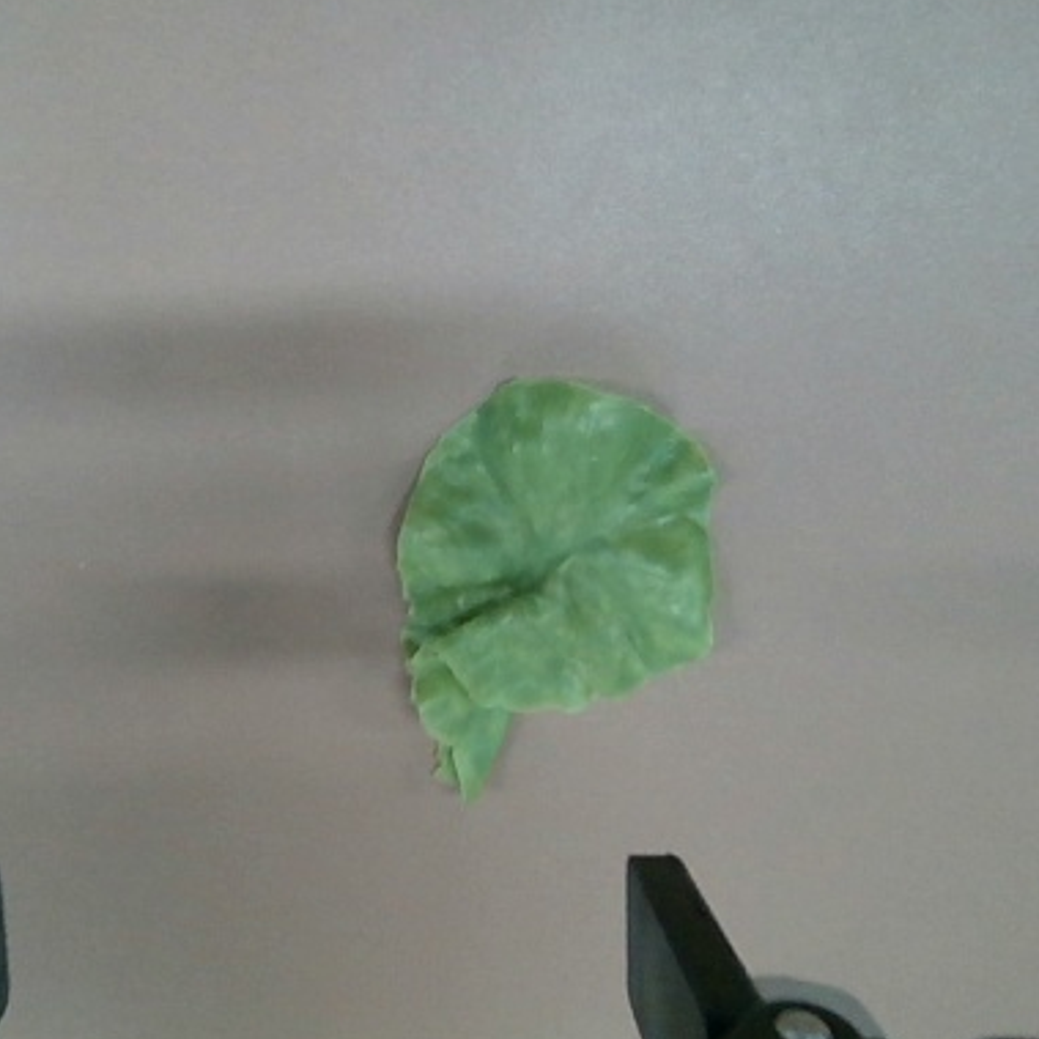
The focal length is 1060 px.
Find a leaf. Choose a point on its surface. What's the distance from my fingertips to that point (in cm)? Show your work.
Where the fingertips would meet: pixel (317, 873), depth ≈ 16.4 cm
Leaf: pixel (555, 530), depth ≈ 34.6 cm
Ahead = object depth - fingertip depth = 34.6 - 16.4 = 18.2 cm
Right of the fingertips ≈ 6.5 cm
Down from the fingertips ≈ -4.6 cm
Total distance = √(ahead² + right² + down²) = √(18.2² + 6.5² + (-4.6)²) = 19.9 cm
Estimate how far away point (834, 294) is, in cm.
32.4
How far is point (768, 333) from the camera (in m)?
0.329
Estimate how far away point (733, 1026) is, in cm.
11.0
